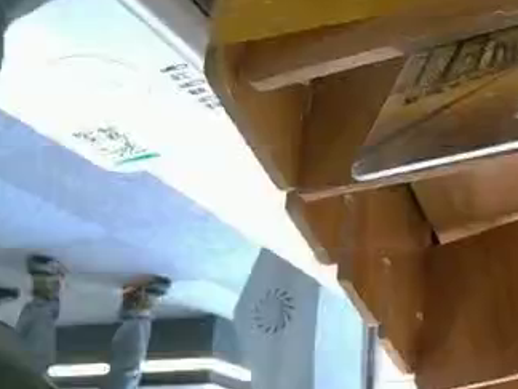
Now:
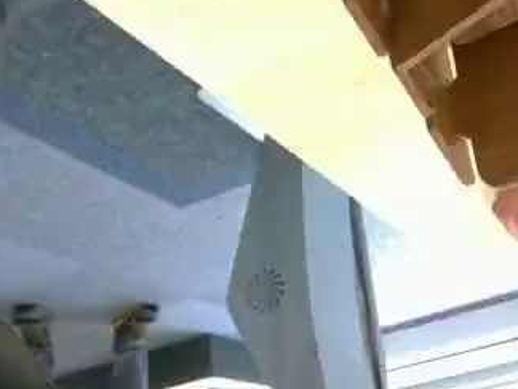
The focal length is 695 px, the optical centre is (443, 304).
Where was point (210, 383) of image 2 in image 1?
[206, 363]
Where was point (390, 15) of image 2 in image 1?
[422, 330]
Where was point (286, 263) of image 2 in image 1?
[301, 289]
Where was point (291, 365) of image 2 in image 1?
out of view
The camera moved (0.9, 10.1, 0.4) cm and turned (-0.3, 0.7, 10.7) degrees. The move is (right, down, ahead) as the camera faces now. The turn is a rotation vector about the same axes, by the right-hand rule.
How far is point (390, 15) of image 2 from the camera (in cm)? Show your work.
Same point in image 1: (422, 330)
Lens distortion: small
With the camera's turn undone = (422, 330) rotated by (0.3, -0.7, -10.7) degrees = (418, 331)
Shift in y = 331 - 15 = 316 px
Pixels from centre = 331 - 304 = 27 px
Depth = (focal length * move down - pixels from centre * move ahead) / shift = (695 * 10.1 - 27 * 0.4) / 316 = (7019.5 - 10.8) / 316 = 7008.7 / 316 = 22.2 cm
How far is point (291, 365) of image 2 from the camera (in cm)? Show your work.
Same point in image 1: out of view, so can't triangulate
Depth: about 132.6 cm
